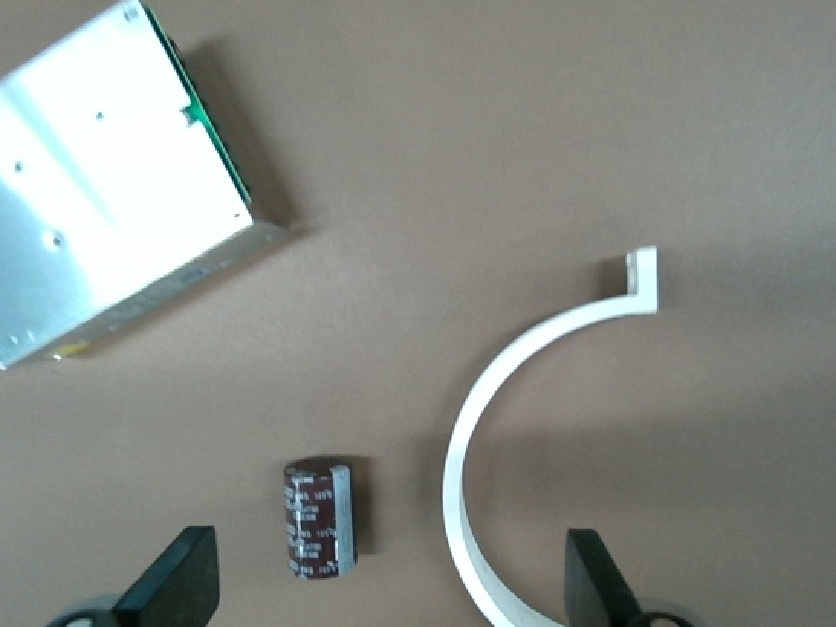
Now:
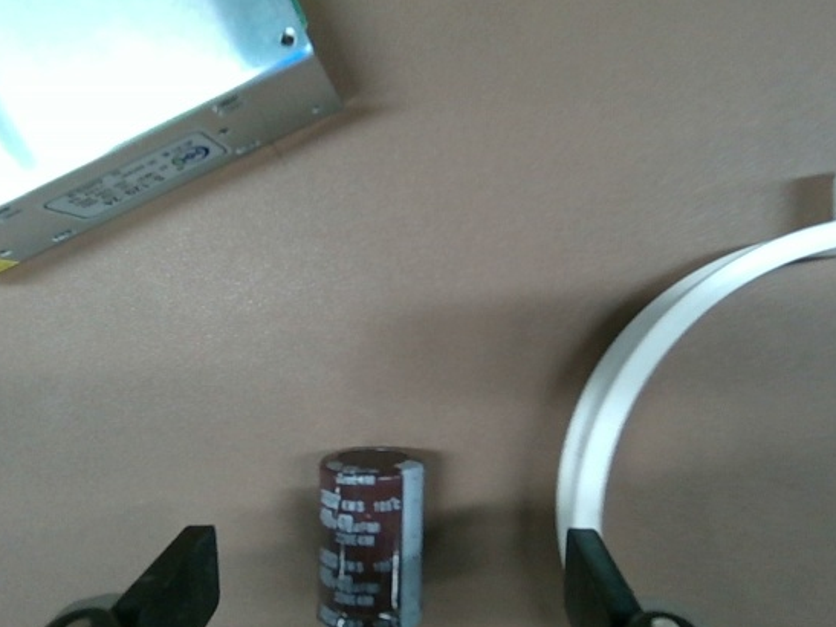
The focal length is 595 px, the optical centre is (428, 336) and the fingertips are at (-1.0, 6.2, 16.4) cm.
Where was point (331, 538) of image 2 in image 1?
[291, 516]
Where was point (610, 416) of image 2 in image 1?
[460, 433]
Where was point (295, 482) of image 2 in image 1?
[274, 478]
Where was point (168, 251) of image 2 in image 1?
[183, 332]
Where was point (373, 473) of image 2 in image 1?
[313, 475]
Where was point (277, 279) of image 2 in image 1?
[253, 347]
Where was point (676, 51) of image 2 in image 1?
[510, 178]
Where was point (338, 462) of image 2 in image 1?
[293, 468]
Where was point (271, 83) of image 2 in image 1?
[232, 239]
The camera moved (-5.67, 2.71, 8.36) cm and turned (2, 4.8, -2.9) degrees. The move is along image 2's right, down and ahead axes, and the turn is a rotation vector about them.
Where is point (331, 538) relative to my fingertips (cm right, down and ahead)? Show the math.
Match in image 1: (291, 516)
Lens distortion: small
With the camera's turn undone = (291, 516) rotated by (-2, -4.8, 2.9) degrees = (226, 535)
Shift in x = 226 − 331 = -105 px
Pixels from centre = 226 − 428 = -202 px
Depth = (focal length × move right − pixels from centre × move ahead) ÷ shift = (595 × (-5.67) − (-202) × 8.36) ÷ (-105) = (-3373.65 − (-1688.72)) ÷ (-105) = -1684.93 ÷ (-105) = 16.0 cm
Right of the camera = (x − centre x) × depth ÷ focal length = (331 − 428) × 16.0 ÷ 595 = -2.6 cm
Down from the camera = (y − centre y) × depth ÷ focal length = (538 − 336) × 16.0 ÷ 595 = 5.4 cm
Offset = (right, down, depth) − fingertips = (-2.6, 5.4, 16.0) − (-1.0, 6.2, 16.4) = (-1.6, -0.8, -0.4) cm
Is that point where the fingertips would close? yes
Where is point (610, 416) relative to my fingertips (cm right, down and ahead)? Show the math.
Match in image 1: (460, 433)
Lens distortion: small
With the camera's turn undone = (460, 433) rotated by (-2, -4.8, 2.9) degrees = (405, 455)
Shift in x = 405 − 610 = -205 px
Pixels from centre = 405 − 428 = -23 px
Depth = (focal length × move right − pixels from centre × move ahead) ÷ shift = (595 × (-5.67) − (-23) × 8.36) ÷ (-205) = (-3373.65 − (-192.28)) ÷ (-205) = -3181.37 ÷ (-205) = 15.5 cm
Right of the camera = (x − centre x) × depth ÷ focal length = (610 − 428) × 15.5 ÷ 595 = 4.7 cm
Down from the camera = (y − centre y) × depth ÷ focal length = (416 − 336) × 15.5 ÷ 595 = 2.1 cm
Offset = (right, down, depth) − fingertips = (4.7, 2.1, 15.5) − (-1.0, 6.2, 16.4) = (5.7, -4.1, -0.9) cm
Is that point where the fingertips would close? no
